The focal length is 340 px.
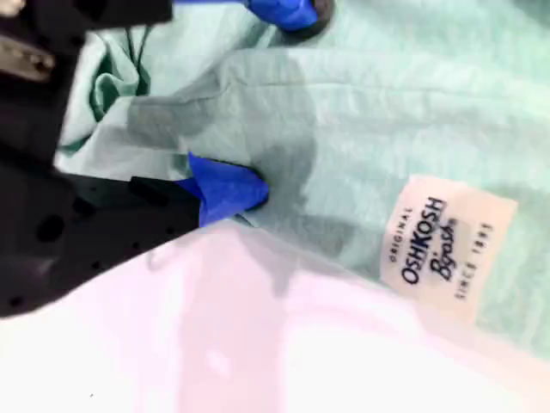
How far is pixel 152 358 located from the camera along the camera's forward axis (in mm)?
158

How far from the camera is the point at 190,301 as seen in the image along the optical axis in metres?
0.134

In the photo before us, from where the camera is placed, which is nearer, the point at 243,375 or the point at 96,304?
the point at 243,375

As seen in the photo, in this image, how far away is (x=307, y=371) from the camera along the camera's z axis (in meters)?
0.102

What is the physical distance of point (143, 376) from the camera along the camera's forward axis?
167 mm

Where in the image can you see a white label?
[443, 245]

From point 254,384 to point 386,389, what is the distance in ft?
0.161

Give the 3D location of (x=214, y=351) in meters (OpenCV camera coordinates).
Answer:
(-0.024, 0.054, 0.129)

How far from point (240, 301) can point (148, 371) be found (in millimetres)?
83

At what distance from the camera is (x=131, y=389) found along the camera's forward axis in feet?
0.580

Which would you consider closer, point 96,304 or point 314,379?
point 314,379

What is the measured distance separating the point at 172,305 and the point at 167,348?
0.023m

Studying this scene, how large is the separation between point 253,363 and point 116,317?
9.7 cm

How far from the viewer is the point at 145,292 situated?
15.4cm

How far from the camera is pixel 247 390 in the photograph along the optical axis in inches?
4.69

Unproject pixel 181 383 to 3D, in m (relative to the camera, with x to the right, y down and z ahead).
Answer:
(-0.041, 0.075, 0.146)

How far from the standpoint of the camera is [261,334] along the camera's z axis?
111mm
